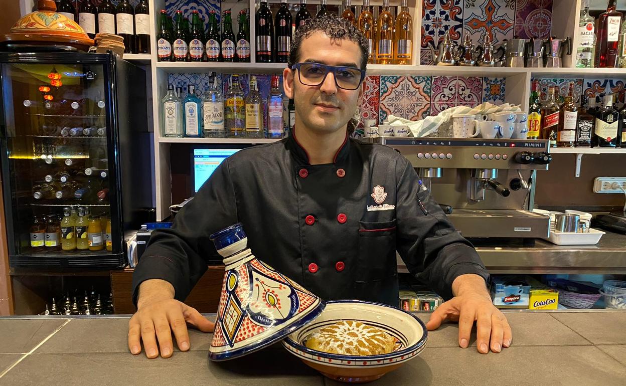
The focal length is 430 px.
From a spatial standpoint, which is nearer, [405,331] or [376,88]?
[405,331]

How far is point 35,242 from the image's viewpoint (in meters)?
2.43

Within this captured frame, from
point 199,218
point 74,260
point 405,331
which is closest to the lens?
point 405,331

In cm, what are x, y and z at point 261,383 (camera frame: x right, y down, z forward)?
(-8, 31, 69)

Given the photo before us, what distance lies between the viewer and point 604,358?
785 millimetres

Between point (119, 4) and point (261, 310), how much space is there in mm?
2416

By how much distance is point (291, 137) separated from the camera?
1.46 metres

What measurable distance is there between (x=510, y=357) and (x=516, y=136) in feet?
5.78

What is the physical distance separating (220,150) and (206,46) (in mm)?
606

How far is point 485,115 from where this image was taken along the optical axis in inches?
91.7

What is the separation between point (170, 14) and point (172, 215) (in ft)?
4.18

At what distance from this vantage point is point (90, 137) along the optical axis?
7.82 ft

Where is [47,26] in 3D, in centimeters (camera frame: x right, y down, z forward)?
(-134, -85, 218)

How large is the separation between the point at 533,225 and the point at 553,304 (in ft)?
1.69

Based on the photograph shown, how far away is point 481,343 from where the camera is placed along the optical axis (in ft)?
2.70

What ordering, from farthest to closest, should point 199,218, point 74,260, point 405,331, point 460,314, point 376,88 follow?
1. point 376,88
2. point 74,260
3. point 199,218
4. point 460,314
5. point 405,331

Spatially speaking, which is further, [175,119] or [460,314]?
[175,119]

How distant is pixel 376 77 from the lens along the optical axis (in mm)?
2855

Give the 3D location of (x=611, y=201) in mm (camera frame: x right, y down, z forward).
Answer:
(2049, 60, 2953)

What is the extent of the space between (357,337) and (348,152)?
32.0 inches

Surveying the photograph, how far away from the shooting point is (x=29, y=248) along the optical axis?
8.01 feet

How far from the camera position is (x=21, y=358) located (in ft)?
2.48

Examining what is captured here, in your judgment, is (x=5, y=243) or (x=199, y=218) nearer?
(x=199, y=218)
